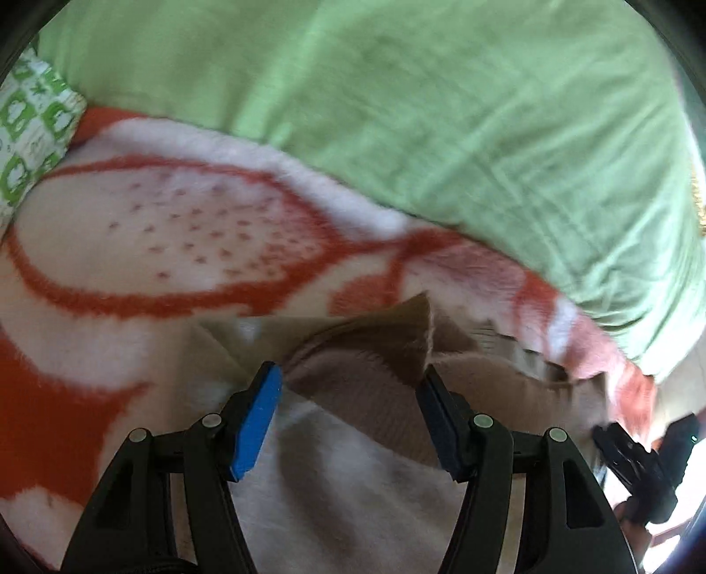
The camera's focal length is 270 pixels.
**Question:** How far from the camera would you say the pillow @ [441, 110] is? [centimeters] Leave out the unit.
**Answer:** 13.8

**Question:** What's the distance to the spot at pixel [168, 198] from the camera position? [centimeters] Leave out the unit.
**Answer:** 18.0

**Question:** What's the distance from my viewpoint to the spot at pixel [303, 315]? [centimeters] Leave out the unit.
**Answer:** 18.1

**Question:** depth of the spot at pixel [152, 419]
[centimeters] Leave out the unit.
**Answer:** 12.1

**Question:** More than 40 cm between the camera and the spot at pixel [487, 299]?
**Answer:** no

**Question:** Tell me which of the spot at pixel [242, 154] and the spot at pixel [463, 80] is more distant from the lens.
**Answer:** spot at pixel [242, 154]

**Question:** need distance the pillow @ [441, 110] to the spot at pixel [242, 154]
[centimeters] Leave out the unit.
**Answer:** 14.3

